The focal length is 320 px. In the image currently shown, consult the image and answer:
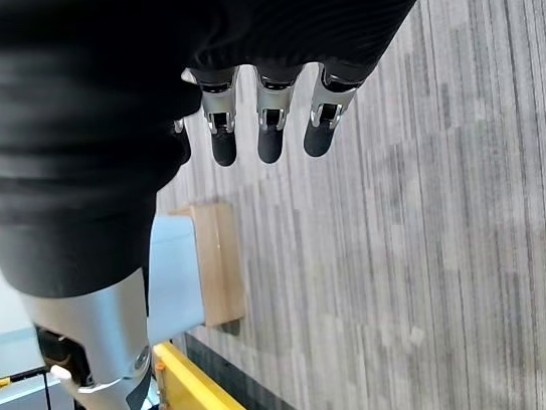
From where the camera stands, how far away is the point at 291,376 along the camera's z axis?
949mm

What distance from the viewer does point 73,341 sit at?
0.068m

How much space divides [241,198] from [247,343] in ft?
1.674

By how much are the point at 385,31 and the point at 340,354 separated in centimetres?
83.3

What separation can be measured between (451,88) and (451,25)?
0.098 m

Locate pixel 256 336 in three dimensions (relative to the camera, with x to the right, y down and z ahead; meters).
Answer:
(-0.055, 0.437, 1.052)

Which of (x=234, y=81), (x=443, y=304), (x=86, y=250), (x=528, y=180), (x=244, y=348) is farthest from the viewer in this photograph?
(x=244, y=348)

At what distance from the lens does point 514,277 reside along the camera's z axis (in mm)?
513

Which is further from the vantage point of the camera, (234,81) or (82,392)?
(234,81)

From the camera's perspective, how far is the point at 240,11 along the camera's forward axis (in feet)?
0.205

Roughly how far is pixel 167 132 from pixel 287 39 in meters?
0.036

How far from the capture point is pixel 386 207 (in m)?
0.652

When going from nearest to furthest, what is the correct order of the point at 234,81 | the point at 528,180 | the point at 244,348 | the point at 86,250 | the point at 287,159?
1. the point at 86,250
2. the point at 234,81
3. the point at 528,180
4. the point at 287,159
5. the point at 244,348

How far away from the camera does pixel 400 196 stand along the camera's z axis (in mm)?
627

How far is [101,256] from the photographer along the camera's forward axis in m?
0.063

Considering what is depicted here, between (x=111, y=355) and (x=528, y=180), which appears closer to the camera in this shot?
(x=111, y=355)

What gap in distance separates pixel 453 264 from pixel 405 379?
274 millimetres

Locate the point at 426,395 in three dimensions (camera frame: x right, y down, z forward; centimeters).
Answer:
(30.1, 37.4, 64.0)

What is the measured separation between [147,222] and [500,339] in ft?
2.129

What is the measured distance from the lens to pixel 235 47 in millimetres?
77

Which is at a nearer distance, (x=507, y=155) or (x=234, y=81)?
(x=234, y=81)

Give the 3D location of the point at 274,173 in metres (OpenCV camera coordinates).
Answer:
(0.002, -0.089, 0.889)

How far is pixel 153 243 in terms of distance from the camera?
0.933 meters
